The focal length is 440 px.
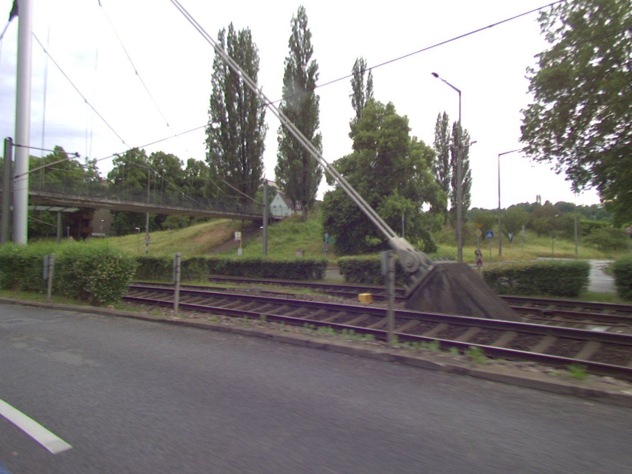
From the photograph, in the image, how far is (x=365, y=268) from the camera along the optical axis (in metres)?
18.4

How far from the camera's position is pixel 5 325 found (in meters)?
8.47

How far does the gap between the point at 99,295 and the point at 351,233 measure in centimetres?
3191

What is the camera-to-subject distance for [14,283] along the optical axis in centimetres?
1491

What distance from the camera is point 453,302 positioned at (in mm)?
9544

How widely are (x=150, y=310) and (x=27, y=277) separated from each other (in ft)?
17.1

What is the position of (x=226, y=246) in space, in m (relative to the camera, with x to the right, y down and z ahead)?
(-11.05, 1.14, 54.57)

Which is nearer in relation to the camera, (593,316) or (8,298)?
(593,316)

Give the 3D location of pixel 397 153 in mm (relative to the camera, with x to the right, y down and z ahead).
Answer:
(8424, -8262, 44628)

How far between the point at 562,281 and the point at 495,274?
1.96 meters

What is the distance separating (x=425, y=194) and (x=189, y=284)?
31748 millimetres

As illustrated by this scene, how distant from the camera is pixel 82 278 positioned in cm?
1179

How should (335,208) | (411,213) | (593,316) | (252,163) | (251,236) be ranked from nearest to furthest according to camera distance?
(593,316)
(411,213)
(335,208)
(251,236)
(252,163)

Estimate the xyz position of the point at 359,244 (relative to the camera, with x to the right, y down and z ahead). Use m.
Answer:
(4.22, 0.69, 42.02)

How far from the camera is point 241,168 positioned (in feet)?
217

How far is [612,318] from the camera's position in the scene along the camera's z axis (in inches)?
376

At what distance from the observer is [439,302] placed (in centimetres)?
971

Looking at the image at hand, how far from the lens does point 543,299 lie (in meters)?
12.1

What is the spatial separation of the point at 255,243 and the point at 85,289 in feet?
128

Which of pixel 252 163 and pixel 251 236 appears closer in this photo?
pixel 251 236

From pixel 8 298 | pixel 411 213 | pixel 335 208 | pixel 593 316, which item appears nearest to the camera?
pixel 593 316

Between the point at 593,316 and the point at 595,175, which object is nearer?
the point at 593,316

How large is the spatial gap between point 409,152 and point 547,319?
32.3 metres
